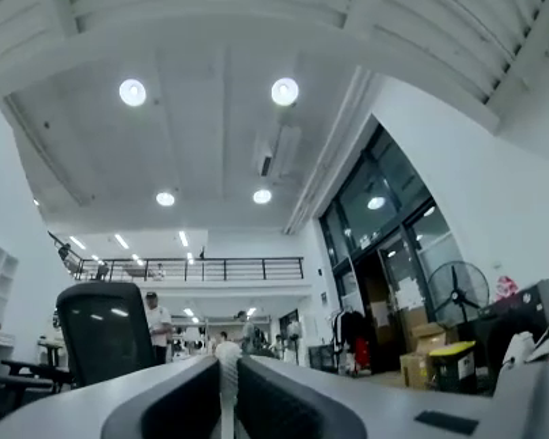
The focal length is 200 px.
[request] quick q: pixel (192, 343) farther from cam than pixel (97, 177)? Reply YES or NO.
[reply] NO
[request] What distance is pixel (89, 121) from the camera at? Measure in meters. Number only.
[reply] 3.78
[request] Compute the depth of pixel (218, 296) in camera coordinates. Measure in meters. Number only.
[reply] 5.97
